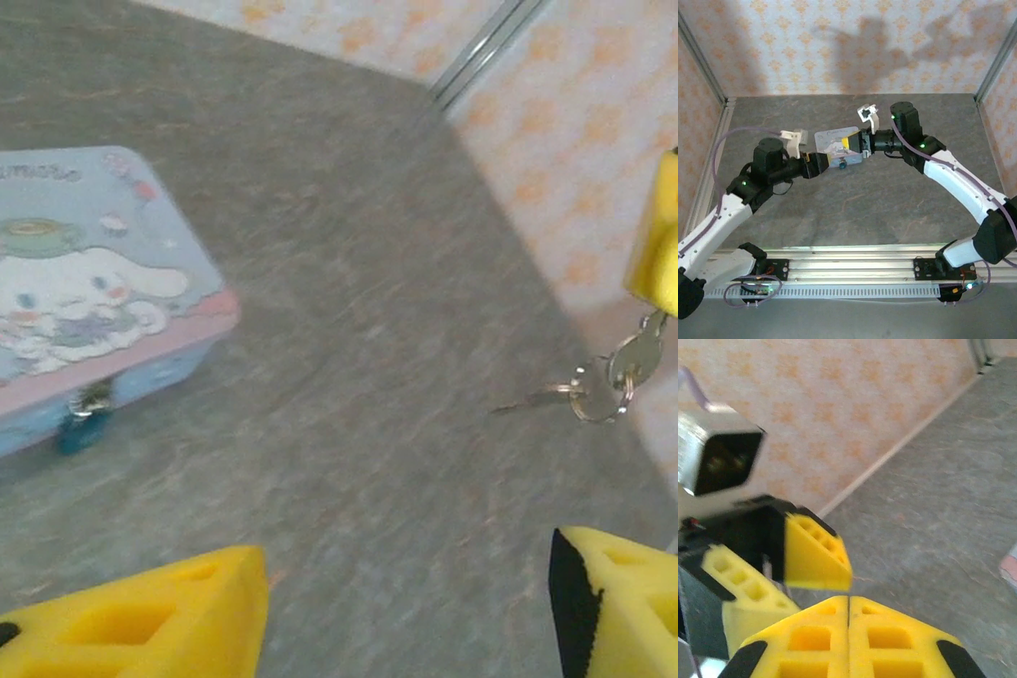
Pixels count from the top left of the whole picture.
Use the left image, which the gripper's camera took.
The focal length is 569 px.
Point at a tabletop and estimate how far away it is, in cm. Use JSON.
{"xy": [378, 476], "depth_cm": 42.9}
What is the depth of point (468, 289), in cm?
63.8
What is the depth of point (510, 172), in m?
0.831
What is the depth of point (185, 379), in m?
0.368
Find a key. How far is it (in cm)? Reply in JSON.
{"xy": [639, 358], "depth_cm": 11.8}
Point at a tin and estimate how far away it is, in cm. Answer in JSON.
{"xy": [75, 310], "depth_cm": 26.7}
